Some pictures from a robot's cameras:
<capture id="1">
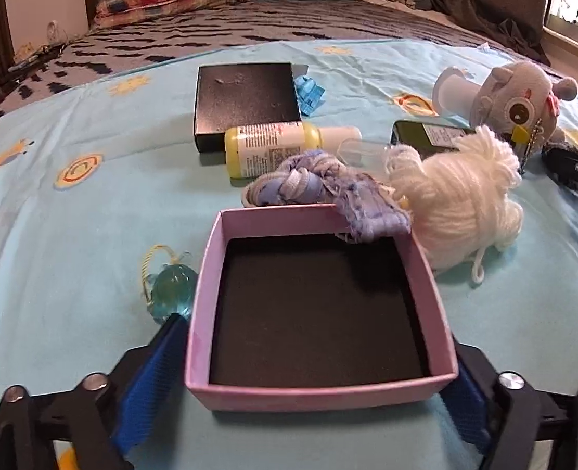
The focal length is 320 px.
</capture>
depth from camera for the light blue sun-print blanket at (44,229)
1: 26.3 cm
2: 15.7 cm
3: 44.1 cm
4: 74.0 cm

2: 15.7 cm

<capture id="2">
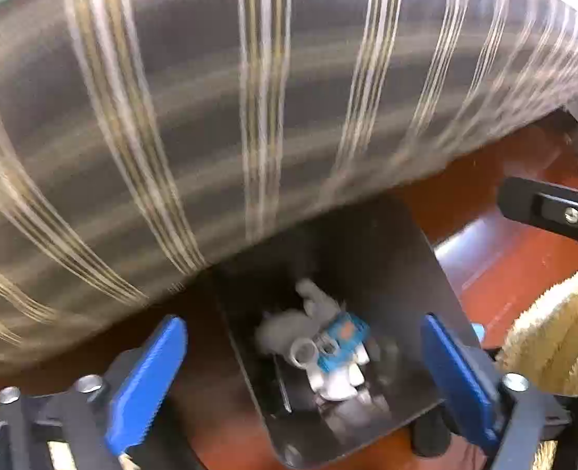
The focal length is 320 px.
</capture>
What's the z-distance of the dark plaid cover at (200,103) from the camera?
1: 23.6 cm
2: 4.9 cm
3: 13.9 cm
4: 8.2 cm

4: 8.2 cm

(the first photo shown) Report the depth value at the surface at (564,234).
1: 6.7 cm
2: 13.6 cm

2: 13.6 cm

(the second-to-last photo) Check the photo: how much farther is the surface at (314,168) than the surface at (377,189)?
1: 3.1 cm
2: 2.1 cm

2: 2.1 cm

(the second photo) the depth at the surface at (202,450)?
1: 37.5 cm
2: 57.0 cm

1: 37.5 cm

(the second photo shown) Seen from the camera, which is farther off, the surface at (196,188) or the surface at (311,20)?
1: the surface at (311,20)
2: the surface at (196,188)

2: the surface at (196,188)

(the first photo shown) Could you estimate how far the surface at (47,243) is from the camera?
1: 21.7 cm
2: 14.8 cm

2: 14.8 cm

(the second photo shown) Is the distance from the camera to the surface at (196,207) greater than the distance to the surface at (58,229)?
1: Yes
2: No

1: Yes

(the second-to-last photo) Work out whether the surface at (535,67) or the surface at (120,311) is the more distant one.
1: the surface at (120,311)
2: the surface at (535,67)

2: the surface at (535,67)

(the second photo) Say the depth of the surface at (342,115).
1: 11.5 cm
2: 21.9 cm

1: 11.5 cm

